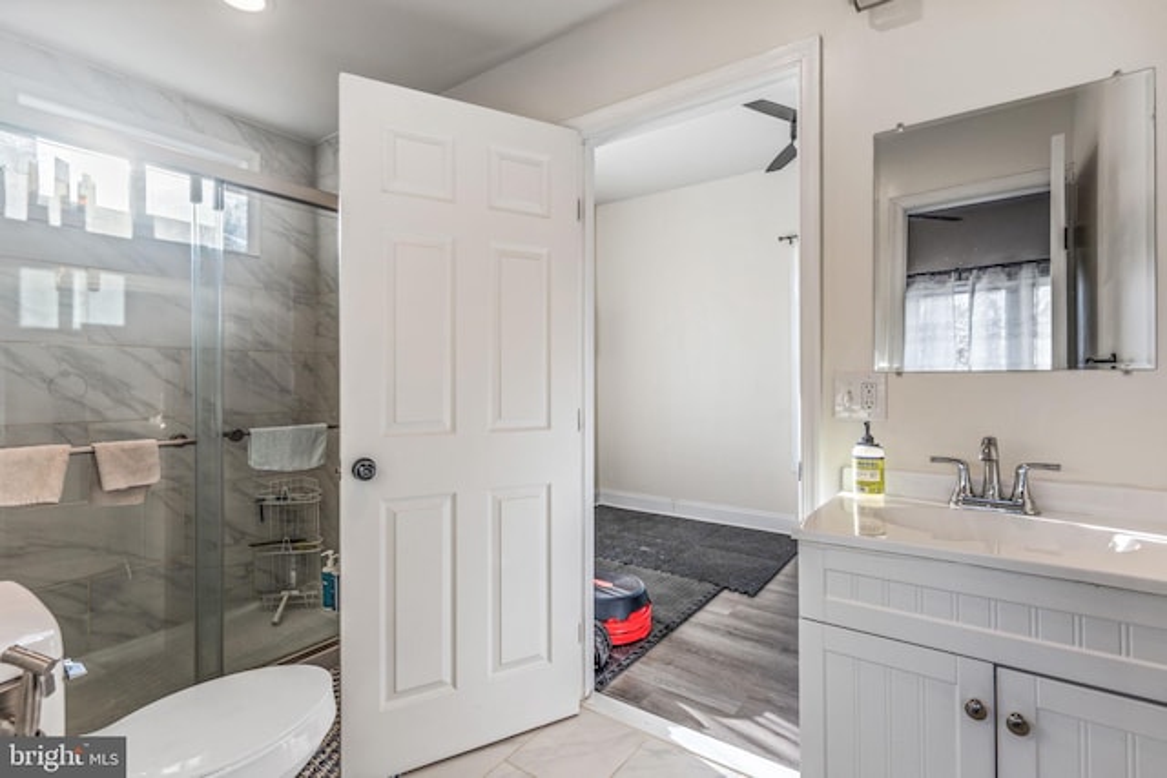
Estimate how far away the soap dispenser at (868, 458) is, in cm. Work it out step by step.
Edge pixels: (868, 421), (868, 494)
Real span: about 19.1 cm
Span in pixels = 494 - 421 = 73 px
Focal length: about 540 px
Distance = focal length * real span / span in pixels = 540 * 19.1 / 73 = 141.3 cm
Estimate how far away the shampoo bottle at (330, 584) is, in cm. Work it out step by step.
Edge pixels: (330, 549), (330, 610)
Real span: about 23.6 cm
Span in pixels = 610 - 549 = 61 px
Distance = focal length * real span / span in pixels = 540 * 23.6 / 61 = 208.9 cm
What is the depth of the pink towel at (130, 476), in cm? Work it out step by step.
Edge pixels: (97, 472), (161, 472)
Real span: about 22.3 cm
Span in pixels = 161 - 97 = 64 px
Distance = focal length * real span / span in pixels = 540 * 22.3 / 64 = 188.2 cm
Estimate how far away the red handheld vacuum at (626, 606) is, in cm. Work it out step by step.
Edge pixels: (623, 574), (623, 646)
Real span: about 32.1 cm
Span in pixels = 646 - 574 = 72 px
Distance = focal length * real span / span in pixels = 540 * 32.1 / 72 = 240.8 cm
